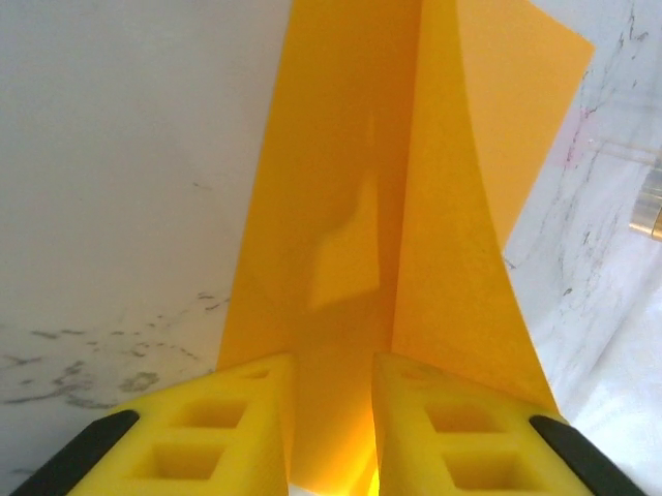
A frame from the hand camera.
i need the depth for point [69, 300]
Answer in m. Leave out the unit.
0.053
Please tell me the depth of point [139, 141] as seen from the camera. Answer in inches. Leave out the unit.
2.0
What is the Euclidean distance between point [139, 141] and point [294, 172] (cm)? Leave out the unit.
2.6
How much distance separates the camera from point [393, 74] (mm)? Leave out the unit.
76
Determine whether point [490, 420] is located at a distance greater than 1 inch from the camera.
yes
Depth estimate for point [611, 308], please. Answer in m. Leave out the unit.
0.430
